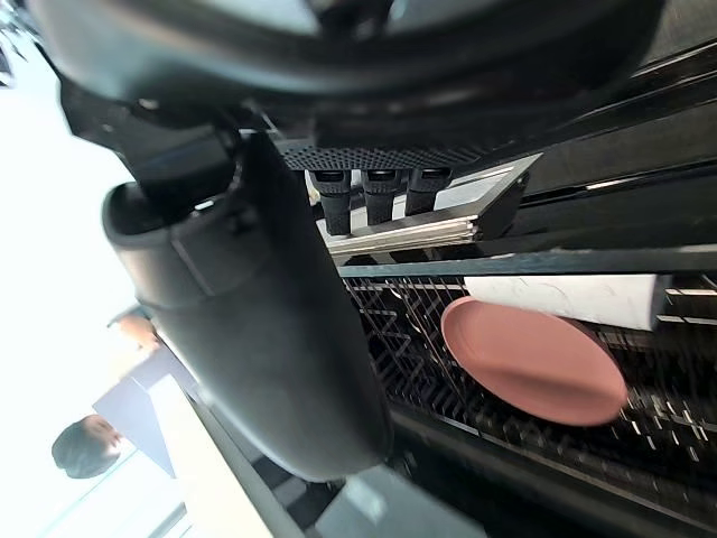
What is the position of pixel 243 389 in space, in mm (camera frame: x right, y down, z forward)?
(-23, 22, 65)

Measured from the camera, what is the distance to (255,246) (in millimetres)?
53

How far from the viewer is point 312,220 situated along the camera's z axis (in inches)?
2.48

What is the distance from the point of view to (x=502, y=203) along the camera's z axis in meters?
0.11

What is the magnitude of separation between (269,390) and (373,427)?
0.102ft

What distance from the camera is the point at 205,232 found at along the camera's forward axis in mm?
49

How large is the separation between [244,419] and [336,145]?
5.8 cm

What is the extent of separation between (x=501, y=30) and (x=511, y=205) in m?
0.08

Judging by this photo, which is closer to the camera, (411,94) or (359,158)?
(411,94)

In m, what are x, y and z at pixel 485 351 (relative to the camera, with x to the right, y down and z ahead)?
(0.173, 0.110, 0.472)

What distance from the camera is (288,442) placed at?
75 mm

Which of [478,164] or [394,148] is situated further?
[478,164]

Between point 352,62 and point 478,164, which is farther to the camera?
point 478,164

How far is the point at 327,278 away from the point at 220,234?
0.070 feet

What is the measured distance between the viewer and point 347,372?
0.07m

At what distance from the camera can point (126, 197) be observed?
2.10 inches

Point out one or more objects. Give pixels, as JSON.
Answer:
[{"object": "pink plate", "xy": [533, 361]}]

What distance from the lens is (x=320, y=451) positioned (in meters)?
0.08
